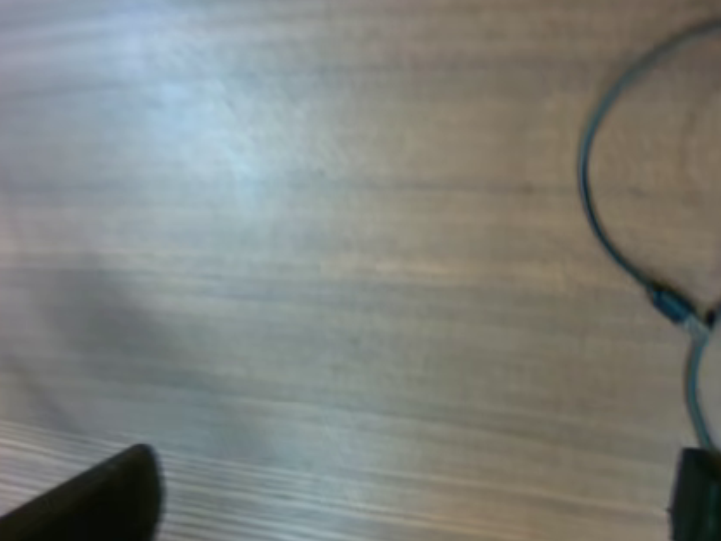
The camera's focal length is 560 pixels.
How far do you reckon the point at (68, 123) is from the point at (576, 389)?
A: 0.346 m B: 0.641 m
A: 0.346 m
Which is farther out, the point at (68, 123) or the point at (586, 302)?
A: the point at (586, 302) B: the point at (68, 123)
B: the point at (68, 123)
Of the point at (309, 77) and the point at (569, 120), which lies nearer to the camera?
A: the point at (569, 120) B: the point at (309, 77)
A: the point at (569, 120)
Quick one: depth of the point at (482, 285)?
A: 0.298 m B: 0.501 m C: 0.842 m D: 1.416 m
A: 0.298 m
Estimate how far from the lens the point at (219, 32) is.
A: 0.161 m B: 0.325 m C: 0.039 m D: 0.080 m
B: 0.325 m
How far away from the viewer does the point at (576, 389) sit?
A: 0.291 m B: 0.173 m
A: 0.291 m
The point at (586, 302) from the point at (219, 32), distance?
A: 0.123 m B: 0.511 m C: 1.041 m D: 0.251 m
D: 0.251 m
